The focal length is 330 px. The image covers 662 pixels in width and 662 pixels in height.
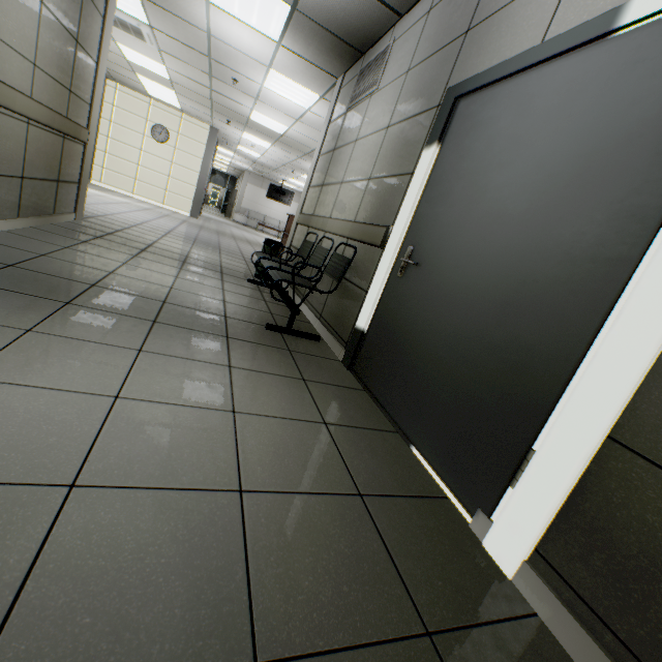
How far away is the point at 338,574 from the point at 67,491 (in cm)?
84

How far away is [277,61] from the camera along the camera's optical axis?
536cm

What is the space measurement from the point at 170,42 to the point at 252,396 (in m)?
7.64

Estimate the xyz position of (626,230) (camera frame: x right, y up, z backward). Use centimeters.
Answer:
(103, 35, -116)

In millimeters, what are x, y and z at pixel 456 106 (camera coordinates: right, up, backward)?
(844, 1511, -2223)

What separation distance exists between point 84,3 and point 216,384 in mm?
4536

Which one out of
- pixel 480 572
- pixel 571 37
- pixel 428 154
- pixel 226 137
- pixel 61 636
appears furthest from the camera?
pixel 226 137

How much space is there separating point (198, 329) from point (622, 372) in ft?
7.78

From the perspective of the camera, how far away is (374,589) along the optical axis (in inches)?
39.8

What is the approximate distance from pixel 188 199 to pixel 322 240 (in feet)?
34.9

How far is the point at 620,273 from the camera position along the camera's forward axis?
3.75 feet

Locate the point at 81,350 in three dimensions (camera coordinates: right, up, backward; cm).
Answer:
(-126, -10, -167)

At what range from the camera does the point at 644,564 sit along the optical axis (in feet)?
3.08

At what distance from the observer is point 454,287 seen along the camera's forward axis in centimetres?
185

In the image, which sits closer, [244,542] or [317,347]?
[244,542]

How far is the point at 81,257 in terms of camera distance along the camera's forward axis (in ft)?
10.2

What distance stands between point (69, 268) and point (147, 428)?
2192mm

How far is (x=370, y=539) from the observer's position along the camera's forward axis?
1.18 metres

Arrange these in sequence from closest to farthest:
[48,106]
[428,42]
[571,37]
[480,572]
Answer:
1. [480,572]
2. [571,37]
3. [428,42]
4. [48,106]

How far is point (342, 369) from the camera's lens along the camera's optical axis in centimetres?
272

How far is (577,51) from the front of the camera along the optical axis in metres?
1.50

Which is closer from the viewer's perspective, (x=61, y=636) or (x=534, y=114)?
(x=61, y=636)

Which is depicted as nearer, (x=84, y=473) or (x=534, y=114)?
(x=84, y=473)
